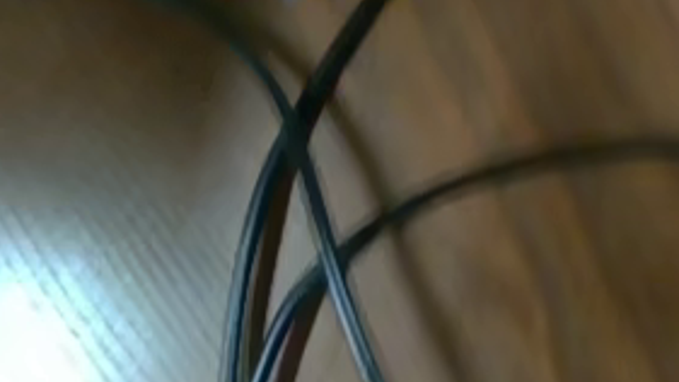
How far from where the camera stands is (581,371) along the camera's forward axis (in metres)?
0.191

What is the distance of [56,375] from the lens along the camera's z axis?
0.687ft

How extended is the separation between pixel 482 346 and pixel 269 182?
67 mm

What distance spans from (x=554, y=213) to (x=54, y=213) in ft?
0.423

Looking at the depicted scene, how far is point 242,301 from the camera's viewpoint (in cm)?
20.1

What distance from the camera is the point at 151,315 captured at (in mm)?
205

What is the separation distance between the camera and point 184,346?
0.670 feet

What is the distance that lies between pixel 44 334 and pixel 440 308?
0.108 meters

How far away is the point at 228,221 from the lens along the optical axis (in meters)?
0.201

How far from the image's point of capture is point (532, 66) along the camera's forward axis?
0.189 meters

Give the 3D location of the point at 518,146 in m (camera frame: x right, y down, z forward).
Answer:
(0.042, -0.010, 0.190)

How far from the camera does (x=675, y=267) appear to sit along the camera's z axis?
0.187 m

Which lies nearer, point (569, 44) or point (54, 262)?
point (569, 44)

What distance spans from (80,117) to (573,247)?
129 mm

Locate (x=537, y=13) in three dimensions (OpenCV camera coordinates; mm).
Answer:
(46, -41, 188)

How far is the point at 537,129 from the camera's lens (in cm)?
19.0

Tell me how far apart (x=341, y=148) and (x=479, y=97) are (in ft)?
0.115

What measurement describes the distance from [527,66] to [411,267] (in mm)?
55

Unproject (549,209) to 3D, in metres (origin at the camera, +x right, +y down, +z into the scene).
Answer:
(0.050, 0.005, 0.190)
